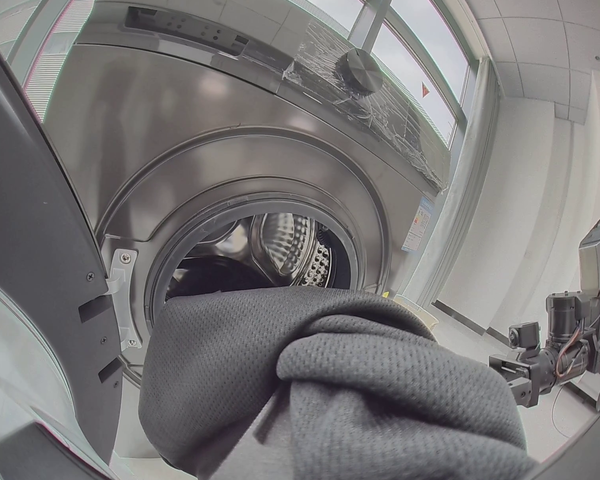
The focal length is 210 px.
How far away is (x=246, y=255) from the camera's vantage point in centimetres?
53.8

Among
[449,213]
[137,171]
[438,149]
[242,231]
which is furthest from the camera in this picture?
[449,213]

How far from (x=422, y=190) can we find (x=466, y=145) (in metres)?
1.919

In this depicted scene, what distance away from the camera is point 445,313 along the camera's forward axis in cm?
195.4

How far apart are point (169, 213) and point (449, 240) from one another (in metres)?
2.087

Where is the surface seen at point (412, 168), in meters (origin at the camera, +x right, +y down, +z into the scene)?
(0.183, -0.121, 0.304)

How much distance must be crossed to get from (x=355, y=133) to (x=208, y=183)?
180 mm

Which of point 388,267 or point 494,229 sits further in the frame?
point 494,229

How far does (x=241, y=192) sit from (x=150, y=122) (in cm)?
11.0

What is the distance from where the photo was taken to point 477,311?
166.4 centimetres

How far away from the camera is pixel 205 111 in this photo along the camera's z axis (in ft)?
0.530

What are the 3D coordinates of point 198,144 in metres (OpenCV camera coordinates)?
(-0.094, -0.090, 0.174)

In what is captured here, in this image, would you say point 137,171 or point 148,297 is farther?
point 148,297

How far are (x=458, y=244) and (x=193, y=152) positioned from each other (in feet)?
7.957

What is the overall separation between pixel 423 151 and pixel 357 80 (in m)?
0.179

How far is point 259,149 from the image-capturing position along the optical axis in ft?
0.670

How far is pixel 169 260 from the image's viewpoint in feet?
0.633

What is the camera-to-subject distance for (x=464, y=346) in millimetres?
1284

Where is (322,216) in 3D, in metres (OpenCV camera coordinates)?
(0.028, -0.030, 0.263)

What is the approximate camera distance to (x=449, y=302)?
76.85 inches

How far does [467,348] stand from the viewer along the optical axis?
1.267 meters

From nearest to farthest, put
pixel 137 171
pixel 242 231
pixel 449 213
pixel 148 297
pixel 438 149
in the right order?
pixel 137 171, pixel 148 297, pixel 438 149, pixel 242 231, pixel 449 213

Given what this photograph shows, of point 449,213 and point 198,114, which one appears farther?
point 449,213
